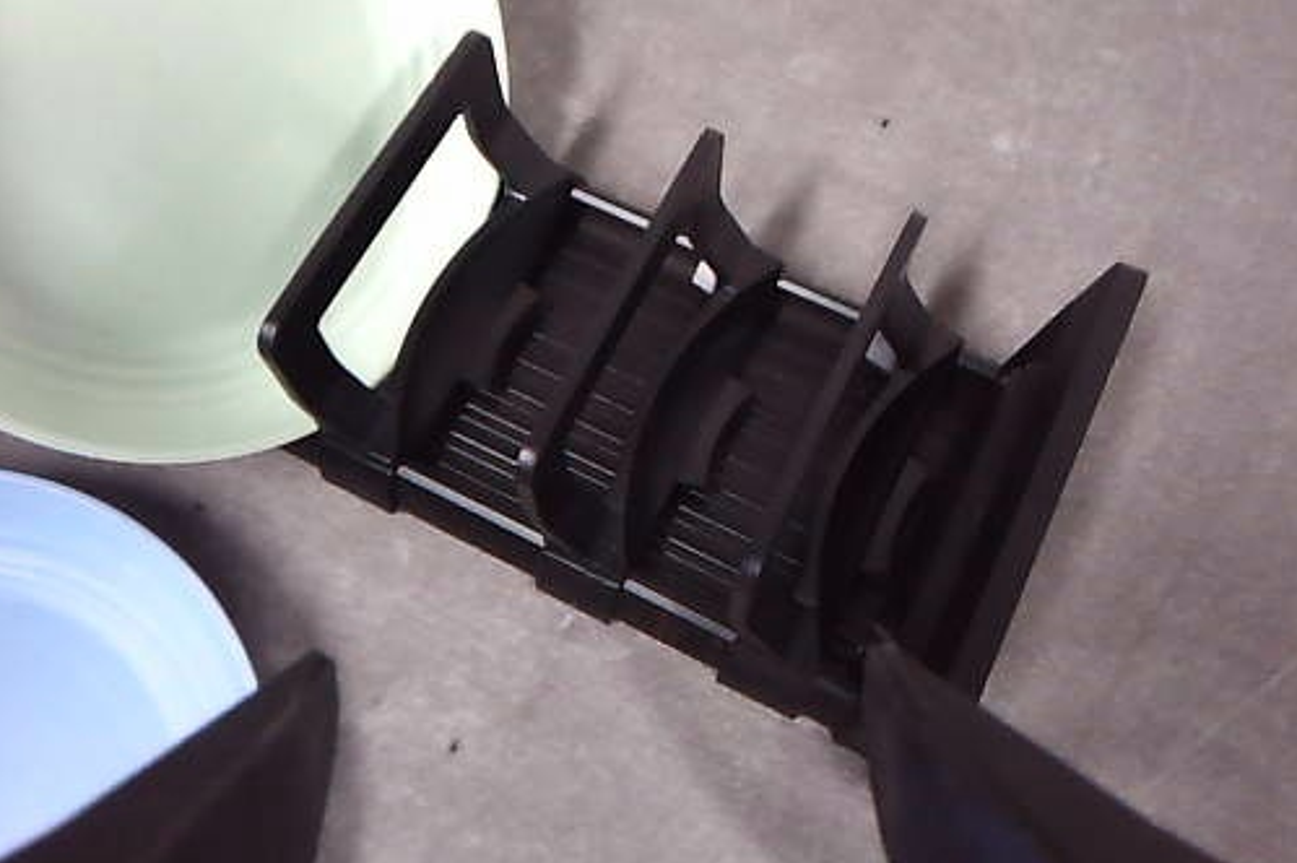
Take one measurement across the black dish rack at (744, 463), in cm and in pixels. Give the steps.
Physical size ≈ 17.8 cm
Edge pixels: (324, 238), (1043, 527)
Apparent size = √((1043 - 324)² + (527 - 238)²) = 775 px
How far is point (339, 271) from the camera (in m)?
0.289
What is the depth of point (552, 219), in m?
0.352
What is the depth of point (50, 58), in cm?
28.3
